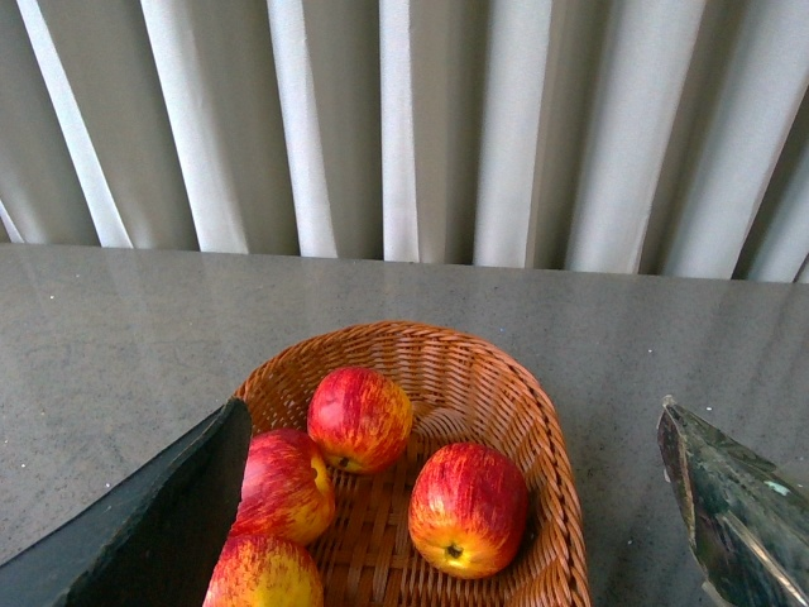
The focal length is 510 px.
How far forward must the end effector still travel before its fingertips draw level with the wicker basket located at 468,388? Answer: 25.4 centimetres
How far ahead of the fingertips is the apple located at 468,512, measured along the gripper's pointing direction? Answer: 10.3 centimetres
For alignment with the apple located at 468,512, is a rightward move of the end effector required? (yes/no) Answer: Yes
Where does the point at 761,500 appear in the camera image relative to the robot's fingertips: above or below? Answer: Below
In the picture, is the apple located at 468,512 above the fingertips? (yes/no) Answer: No
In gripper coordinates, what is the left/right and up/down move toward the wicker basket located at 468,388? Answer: Right by 4.5 centimetres and down by 19.7 centimetres
